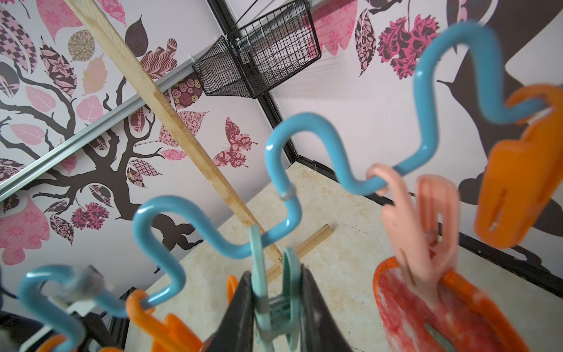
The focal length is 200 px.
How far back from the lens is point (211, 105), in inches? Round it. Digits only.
26
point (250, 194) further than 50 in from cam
No.
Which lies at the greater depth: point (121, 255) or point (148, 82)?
point (121, 255)
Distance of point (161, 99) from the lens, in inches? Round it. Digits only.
11
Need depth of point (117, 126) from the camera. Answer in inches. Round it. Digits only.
22
